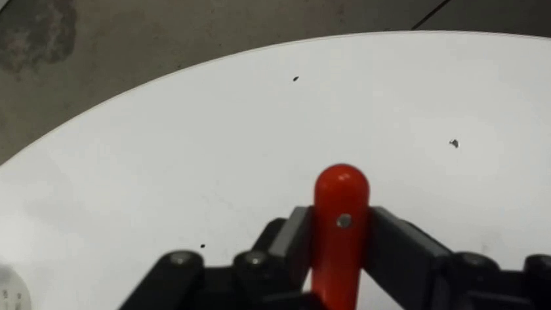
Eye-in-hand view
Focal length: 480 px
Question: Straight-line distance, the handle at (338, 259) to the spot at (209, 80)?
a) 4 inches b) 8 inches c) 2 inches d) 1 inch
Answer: b)

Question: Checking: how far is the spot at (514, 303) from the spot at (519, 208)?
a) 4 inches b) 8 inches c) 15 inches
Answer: b)

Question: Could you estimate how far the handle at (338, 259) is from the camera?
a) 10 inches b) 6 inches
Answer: b)

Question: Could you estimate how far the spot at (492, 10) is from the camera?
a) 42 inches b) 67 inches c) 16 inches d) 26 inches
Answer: a)

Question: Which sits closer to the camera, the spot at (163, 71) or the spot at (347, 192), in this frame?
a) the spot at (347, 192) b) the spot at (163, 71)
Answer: a)

